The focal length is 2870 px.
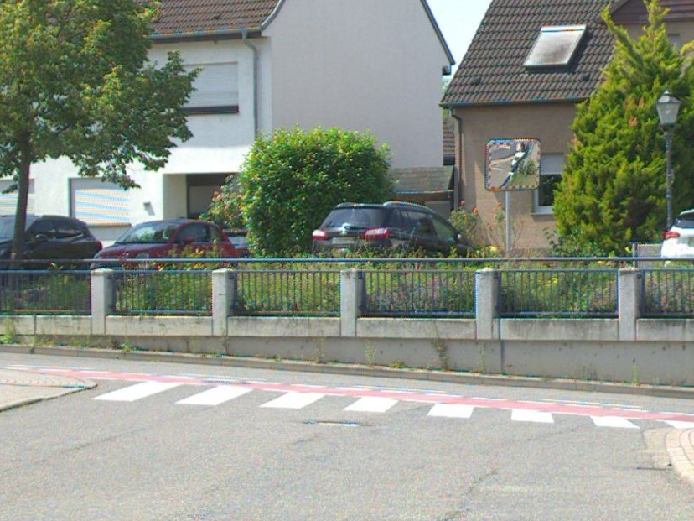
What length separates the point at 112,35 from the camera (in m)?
57.6

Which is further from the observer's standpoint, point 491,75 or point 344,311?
point 491,75

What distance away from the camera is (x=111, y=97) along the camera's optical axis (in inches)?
2112

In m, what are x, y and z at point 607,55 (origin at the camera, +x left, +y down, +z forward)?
(-6.42, -5.01, 70.75)

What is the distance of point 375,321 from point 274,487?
93.9 ft

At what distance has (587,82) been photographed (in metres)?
70.0

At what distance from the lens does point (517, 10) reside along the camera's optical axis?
73.6 metres

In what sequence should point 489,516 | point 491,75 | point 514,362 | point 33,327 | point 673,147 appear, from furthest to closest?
1. point 491,75
2. point 673,147
3. point 33,327
4. point 514,362
5. point 489,516

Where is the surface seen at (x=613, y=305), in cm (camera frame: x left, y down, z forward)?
(-442, 74, 4742)

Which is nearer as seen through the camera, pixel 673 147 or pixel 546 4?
pixel 673 147

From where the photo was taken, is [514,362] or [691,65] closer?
[514,362]

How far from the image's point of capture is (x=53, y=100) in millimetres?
53883

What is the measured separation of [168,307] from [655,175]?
1513 cm

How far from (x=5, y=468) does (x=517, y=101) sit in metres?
49.2

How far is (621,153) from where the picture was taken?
208 feet

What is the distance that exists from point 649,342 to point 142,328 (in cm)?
975

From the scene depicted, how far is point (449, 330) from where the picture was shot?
4859 cm

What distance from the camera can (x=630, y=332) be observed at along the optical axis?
154ft

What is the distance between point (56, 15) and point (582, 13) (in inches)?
857

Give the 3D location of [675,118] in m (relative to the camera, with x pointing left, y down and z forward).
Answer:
(-7.28, -3.12, 63.34)

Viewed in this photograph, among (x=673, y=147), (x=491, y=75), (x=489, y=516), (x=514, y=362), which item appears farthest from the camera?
(x=491, y=75)

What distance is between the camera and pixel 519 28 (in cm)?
7298

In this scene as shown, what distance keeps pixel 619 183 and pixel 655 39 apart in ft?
11.2
